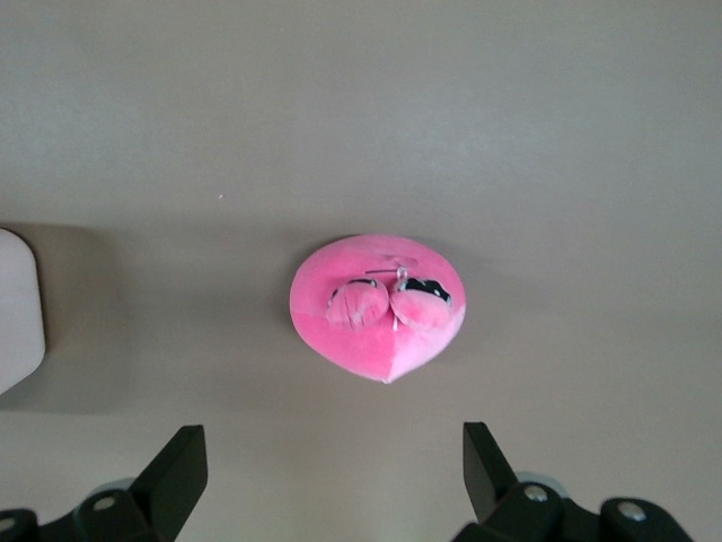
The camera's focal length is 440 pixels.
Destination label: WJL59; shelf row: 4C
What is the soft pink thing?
A plush toy
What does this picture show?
A pink plush toy sits on a plain grey surface in front of two black gripper fingers, with part of a white object at the left edge.
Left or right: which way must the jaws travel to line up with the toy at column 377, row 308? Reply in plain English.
Right for the toy at column 377, row 308.
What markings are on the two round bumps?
They have black patches edged with a silvery grey.
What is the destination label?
The destination label is WJL59.
